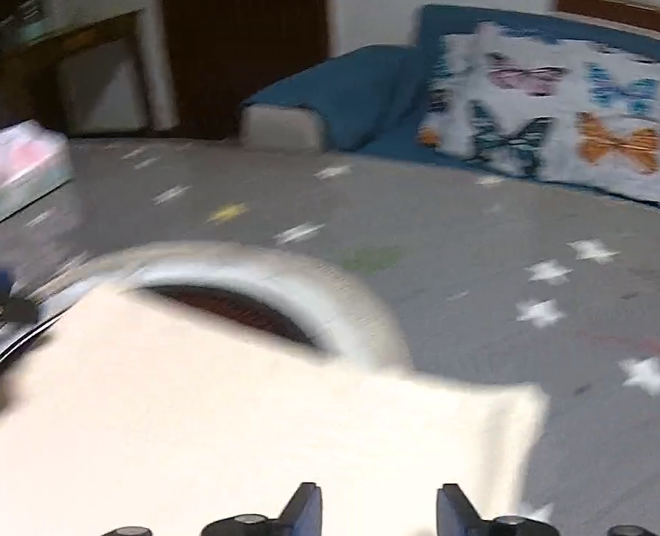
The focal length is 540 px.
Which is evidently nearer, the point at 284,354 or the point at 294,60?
the point at 284,354

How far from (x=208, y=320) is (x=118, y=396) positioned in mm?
74

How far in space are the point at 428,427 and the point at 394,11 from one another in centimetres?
182.5

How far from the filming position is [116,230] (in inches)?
16.60

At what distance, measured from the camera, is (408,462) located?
0.668ft

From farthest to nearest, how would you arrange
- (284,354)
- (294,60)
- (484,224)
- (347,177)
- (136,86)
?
(136,86)
(294,60)
(347,177)
(484,224)
(284,354)

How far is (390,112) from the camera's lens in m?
1.46

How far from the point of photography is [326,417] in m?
0.23

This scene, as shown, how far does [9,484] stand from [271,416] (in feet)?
0.45

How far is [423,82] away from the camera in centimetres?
159.5

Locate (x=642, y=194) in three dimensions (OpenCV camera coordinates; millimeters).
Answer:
(715, -198, 1098)

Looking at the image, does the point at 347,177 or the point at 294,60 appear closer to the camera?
the point at 347,177

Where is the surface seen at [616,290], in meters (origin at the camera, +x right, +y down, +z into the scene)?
(0.178, 0.008, 0.303)

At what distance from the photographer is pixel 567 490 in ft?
0.62

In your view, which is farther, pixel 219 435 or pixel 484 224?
pixel 484 224

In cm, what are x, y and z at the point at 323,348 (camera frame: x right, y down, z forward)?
(-0.3, 4.2, 27.9)

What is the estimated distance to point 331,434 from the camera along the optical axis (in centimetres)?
22.4

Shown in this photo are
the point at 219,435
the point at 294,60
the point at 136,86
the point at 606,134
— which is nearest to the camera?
the point at 219,435

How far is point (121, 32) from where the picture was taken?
2.10 m

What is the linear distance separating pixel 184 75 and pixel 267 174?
2.10 meters

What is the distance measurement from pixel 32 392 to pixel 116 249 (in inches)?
6.18

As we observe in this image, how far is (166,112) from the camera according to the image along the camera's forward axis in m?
2.40

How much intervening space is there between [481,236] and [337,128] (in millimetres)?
936
